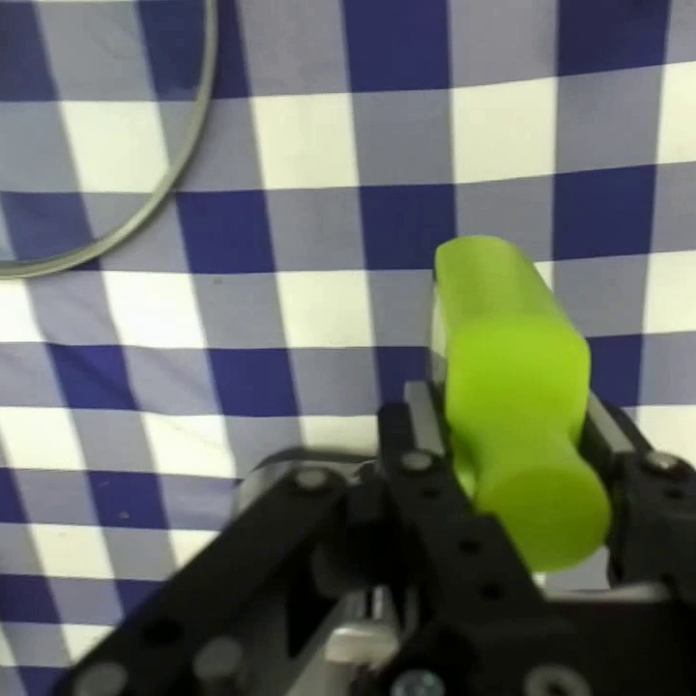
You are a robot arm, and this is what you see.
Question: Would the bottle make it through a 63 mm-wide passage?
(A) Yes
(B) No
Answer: A

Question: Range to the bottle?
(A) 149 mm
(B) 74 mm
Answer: A

